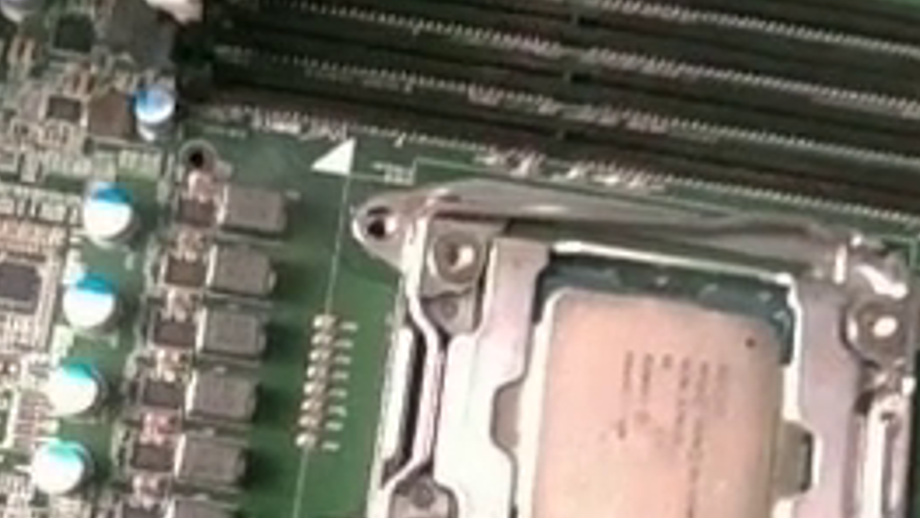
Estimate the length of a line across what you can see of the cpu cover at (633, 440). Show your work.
True size ≈ 8.4 cm
Opposite edges: (385, 405), (905, 480)
Size in pixels = √((905 - 385)² + (480 - 405)²) = 525 px
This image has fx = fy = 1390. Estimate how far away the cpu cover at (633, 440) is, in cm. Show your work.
Distance from the camera = focal length × true size / size in pixels = 1390 × 8.4 / 525 = 22.2 cm
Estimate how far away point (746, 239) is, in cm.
23.2
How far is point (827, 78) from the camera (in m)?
0.24
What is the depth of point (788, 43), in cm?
23.8
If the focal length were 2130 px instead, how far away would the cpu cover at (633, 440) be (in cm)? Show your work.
Distance from the camera = focal length × true size / size in pixels = 2130 × 8.4 / 525 = 34.1 cm
